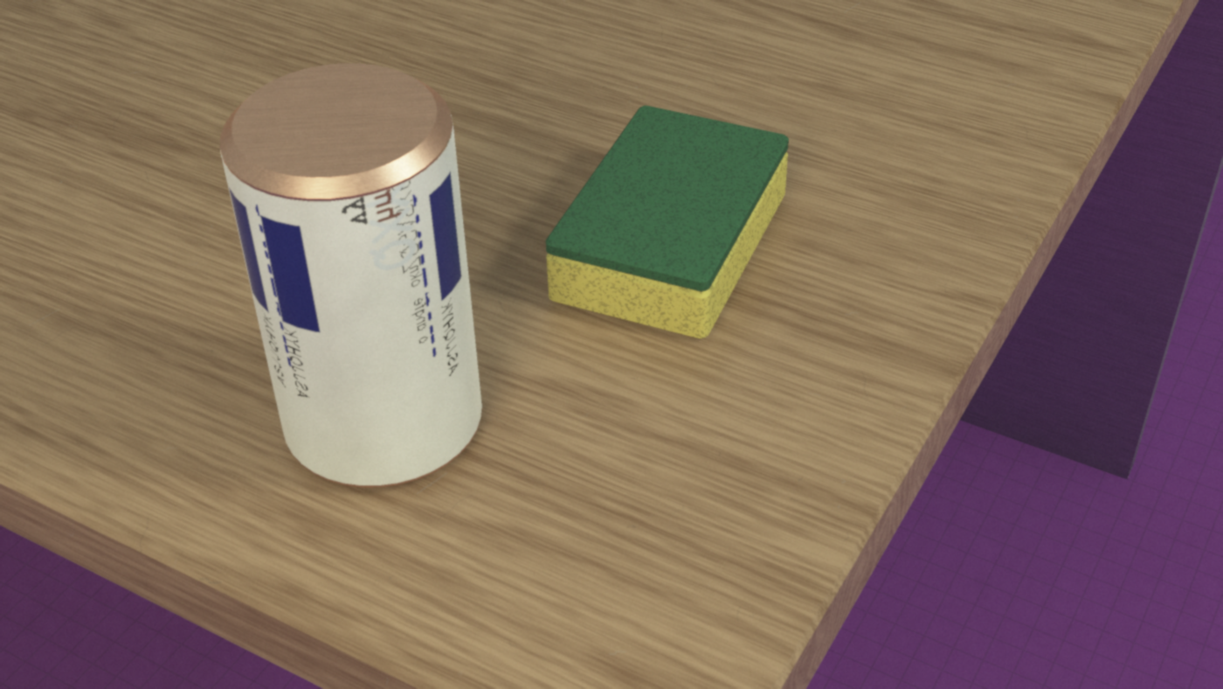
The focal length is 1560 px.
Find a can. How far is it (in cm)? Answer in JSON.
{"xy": [357, 269], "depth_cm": 43.8}
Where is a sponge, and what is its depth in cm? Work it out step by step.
Position in the image: (668, 220)
Opposite edges: (577, 194), (759, 241)
Size in pixels = √((759 − 577)² + (241 − 194)²) = 188 px
True size ≈ 7.0 cm
Depth = focal length × true size ÷ size in pixels = 1560 × 7.0 ÷ 188 = 58.1 cm
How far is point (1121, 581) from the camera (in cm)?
123.9
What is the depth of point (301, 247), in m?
0.433
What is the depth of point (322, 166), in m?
0.425
